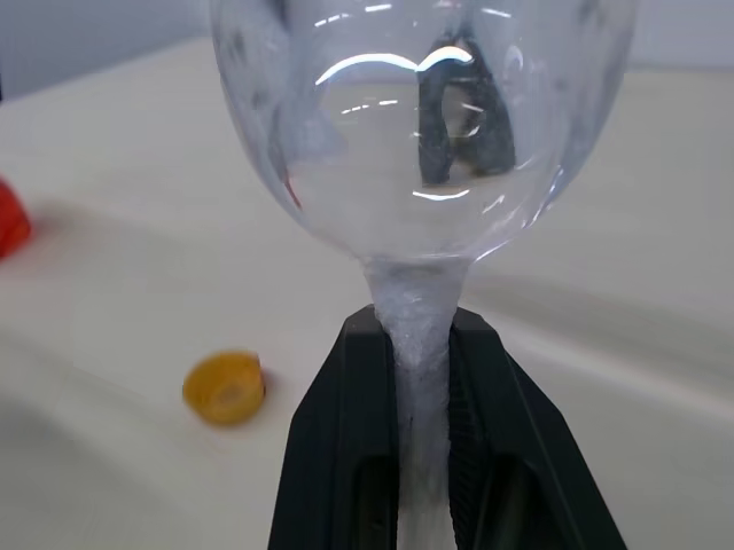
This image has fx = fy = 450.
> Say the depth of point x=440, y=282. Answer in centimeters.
Approximately 8.2 cm
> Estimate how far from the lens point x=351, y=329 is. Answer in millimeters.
Approximately 77 mm
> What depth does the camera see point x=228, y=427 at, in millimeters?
Approximately 180 mm
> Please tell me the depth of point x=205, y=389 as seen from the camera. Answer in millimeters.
Approximately 183 mm
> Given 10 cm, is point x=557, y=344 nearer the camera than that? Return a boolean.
False
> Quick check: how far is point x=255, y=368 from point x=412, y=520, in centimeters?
Approximately 12.6 cm
